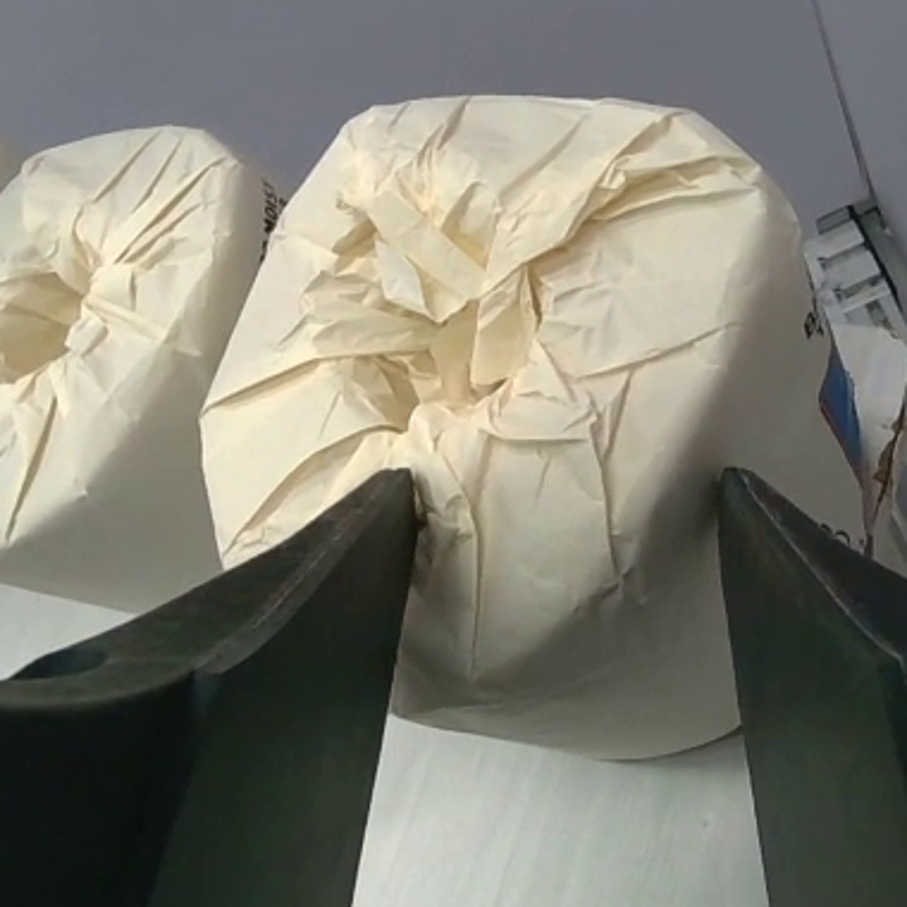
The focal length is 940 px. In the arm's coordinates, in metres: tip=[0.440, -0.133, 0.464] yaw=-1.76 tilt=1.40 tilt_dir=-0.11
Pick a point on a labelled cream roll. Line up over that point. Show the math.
Labelled cream roll: pixel (39, 466)
Where the gripper would land: (565, 489)
Offset right in the picture ~ -0.118 m
Offset up in the picture ~ 0.020 m
Picture right, in the arm's axes = (cos(yaw), sin(yaw)) = (cos(-1.76), sin(-1.76)) = (-0.188, -0.982)
Picture up, in the arm's axes = (-sin(yaw), cos(yaw)) = (0.982, -0.188)
Move = offset right * picture right + offset up * picture up = -0.118 * (-0.188, -0.982) + 0.020 * (0.982, -0.188) = (0.042, 0.112) m
Target = tip + move = (0.440, -0.133) + (0.042, 0.112) = (0.482, -0.021) m
Distance to move = sqrt(0.042**2 + 0.112**2) = 0.120 m
Lined up before moving (within 0.02 m)? 0.120 >= 0.02, so no
